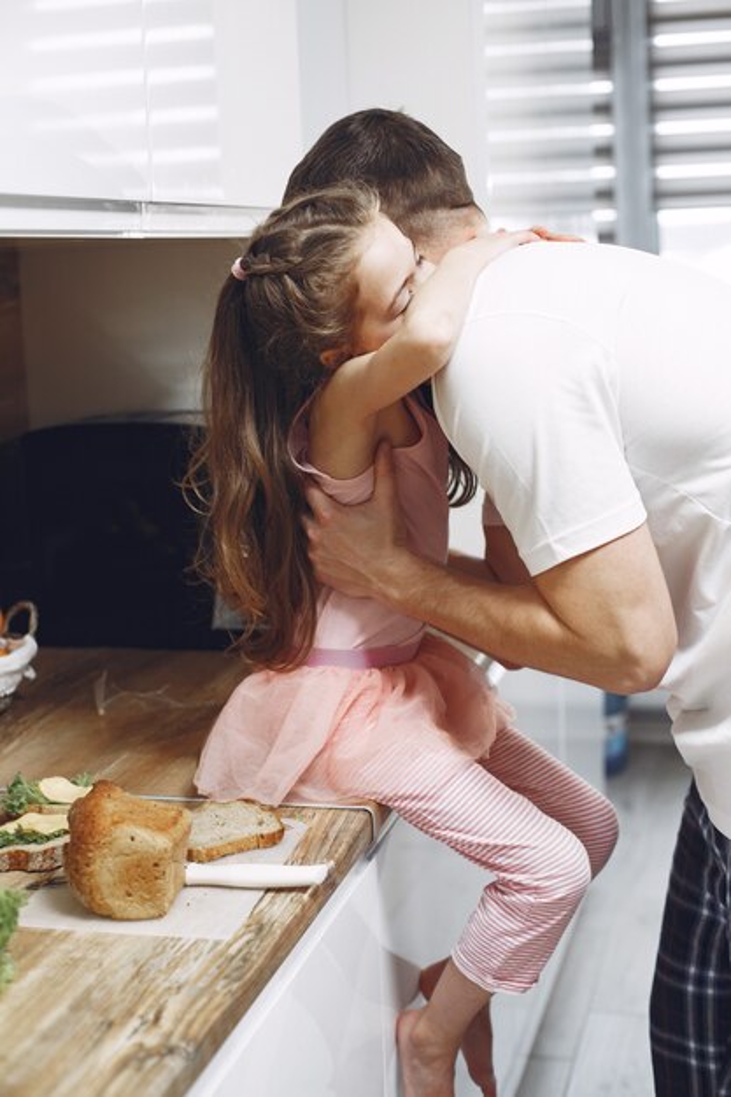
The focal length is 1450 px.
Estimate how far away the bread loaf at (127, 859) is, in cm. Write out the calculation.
Opposite edges: (112, 783), (112, 919)
Actual span parallel to the image plane ≈ 10.9 cm
Apparent span = 919 − 783 = 136 px
Depth = focal length × actual span / apparent span = 1450 × 10.9 / 136 = 116.2 cm
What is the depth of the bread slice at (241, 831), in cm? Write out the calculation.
Opposite edges: (190, 831), (284, 831)
Actual span parallel to the image plane ≈ 8.5 cm
Apparent span = 284 − 190 = 94 px
Depth = focal length × actual span / apparent span = 1450 × 8.5 / 94 = 131.1 cm
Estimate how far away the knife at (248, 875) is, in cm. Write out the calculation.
Opposite edges: (184, 876), (327, 877)
Actual span parallel to the image plane ≈ 12.0 cm
Apparent span = √((327 − 184)² + (877 − 876)²) = 143 px
Depth = focal length × actual span / apparent span = 1450 × 12.0 / 143 = 121.7 cm
